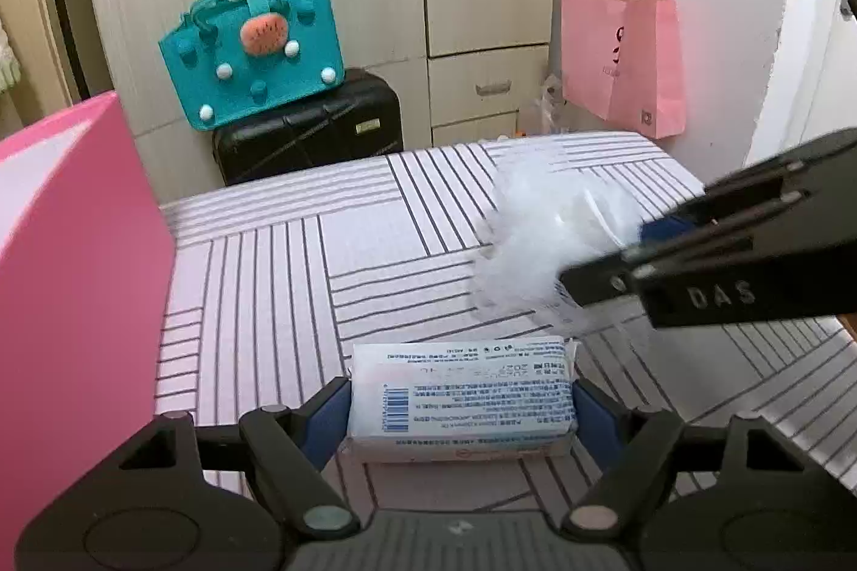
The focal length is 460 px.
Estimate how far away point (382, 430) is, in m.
0.137
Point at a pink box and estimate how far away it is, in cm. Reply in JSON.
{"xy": [68, 240], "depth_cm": 12.2}
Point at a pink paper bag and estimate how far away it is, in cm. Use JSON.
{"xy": [619, 35], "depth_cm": 74.4}
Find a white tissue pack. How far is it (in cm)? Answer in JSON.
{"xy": [457, 400], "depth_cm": 14.3}
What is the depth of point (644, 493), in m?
0.065
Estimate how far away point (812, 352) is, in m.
0.191
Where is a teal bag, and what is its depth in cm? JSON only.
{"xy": [251, 48], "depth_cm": 60.5}
